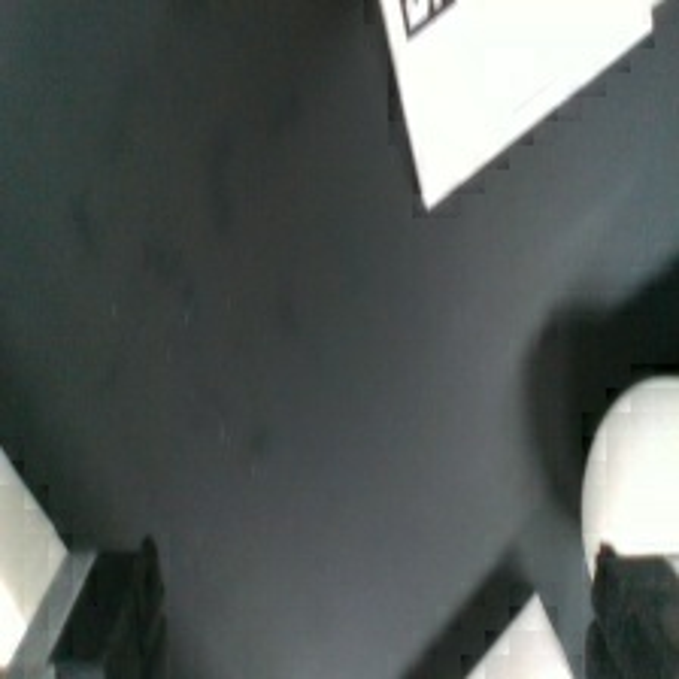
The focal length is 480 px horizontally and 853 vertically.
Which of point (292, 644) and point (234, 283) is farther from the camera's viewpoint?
point (292, 644)

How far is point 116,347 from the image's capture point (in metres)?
0.195

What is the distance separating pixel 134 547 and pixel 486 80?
0.181 metres

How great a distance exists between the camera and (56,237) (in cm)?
18.8

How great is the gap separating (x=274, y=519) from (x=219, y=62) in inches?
4.26

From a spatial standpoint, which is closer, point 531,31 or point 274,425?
point 531,31

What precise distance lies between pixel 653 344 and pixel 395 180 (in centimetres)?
11.5

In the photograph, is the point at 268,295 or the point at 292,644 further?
the point at 292,644

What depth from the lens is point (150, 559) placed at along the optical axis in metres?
0.079

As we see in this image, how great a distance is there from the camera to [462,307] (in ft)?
0.642

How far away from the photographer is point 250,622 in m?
0.217

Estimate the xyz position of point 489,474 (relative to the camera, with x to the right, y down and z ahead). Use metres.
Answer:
(0.063, 0.034, 0.208)

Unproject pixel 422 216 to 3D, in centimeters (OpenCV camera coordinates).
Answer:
(3.1, -2.6, 19.0)

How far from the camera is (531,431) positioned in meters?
0.205

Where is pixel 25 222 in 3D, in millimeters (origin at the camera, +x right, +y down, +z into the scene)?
(-124, -24, 187)

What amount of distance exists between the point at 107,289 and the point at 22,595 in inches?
2.98

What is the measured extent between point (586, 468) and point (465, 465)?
1.86 inches

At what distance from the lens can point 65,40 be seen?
177mm

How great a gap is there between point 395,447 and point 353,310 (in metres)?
0.039

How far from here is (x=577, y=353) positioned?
199 mm

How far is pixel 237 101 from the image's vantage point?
18.2 cm
